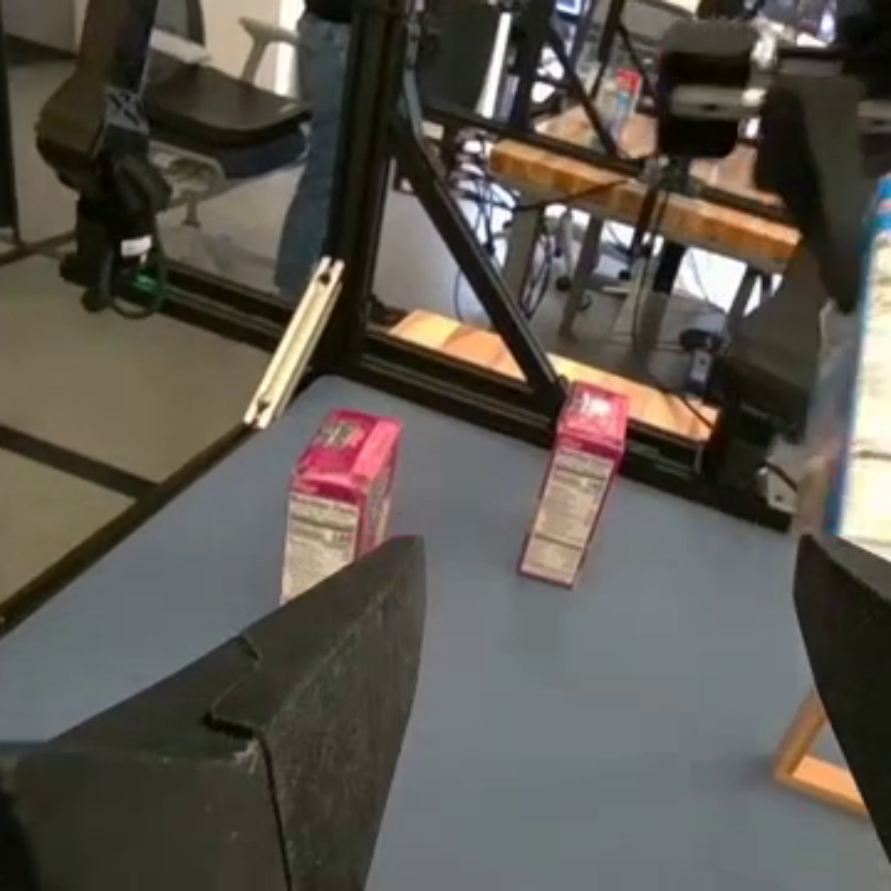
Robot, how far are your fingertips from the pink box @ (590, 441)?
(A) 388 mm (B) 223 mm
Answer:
(A) 388 mm
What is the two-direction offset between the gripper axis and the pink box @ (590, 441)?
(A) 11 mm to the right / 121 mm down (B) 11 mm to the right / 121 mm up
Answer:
(A) 11 mm to the right / 121 mm down
